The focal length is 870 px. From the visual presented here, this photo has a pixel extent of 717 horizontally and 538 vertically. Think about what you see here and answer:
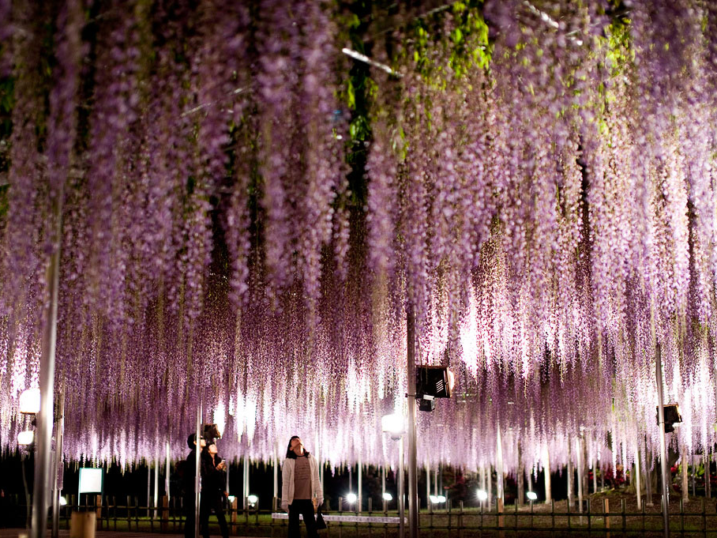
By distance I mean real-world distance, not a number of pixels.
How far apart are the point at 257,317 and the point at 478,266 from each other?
112 inches

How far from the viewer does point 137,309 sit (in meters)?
9.66

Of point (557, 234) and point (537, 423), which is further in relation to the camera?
point (537, 423)

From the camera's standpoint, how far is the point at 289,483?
8.33 metres

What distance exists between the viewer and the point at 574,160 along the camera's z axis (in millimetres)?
6041

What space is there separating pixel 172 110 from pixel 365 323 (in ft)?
17.9

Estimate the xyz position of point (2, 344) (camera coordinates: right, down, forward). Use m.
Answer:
(-3.98, 0.84, 9.77)

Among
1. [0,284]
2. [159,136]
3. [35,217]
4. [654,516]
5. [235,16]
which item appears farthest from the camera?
[654,516]

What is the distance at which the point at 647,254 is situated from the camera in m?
6.09

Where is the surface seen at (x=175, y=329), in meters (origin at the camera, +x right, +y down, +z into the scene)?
(-2.19, 0.72, 10.48)

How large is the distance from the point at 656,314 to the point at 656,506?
7643 millimetres

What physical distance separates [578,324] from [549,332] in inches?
14.9

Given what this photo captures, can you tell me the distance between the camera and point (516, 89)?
4.84 metres

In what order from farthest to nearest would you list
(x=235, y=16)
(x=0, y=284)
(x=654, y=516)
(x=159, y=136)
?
(x=654, y=516) > (x=0, y=284) > (x=159, y=136) > (x=235, y=16)

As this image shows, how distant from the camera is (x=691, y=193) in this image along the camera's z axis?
6.00m

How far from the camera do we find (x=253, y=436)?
1751cm

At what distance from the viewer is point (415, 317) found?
6.97m

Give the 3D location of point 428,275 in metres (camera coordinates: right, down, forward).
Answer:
(0.57, 0.05, 7.18)

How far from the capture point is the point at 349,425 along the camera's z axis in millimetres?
16328

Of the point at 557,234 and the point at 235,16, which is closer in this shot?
the point at 235,16

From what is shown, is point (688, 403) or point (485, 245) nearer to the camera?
point (485, 245)

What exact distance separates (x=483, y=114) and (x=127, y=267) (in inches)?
151

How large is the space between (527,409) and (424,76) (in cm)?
989
